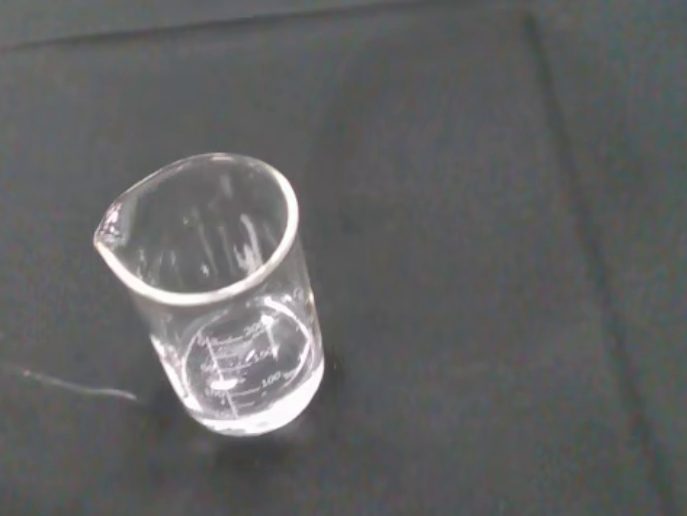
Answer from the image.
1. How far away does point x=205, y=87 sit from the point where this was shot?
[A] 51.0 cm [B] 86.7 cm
[A]
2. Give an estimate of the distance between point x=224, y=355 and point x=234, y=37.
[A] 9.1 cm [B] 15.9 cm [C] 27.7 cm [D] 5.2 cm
[C]
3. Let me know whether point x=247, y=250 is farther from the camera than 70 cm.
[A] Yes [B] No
[B]
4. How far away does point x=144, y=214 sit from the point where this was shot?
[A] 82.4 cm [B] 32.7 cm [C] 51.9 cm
[B]
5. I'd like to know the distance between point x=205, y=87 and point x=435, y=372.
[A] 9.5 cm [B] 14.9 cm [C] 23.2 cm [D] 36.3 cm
[C]
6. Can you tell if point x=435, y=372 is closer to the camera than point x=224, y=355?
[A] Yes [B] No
[B]
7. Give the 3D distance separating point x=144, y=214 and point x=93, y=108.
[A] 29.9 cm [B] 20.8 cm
[B]
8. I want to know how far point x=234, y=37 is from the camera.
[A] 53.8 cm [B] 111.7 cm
[A]
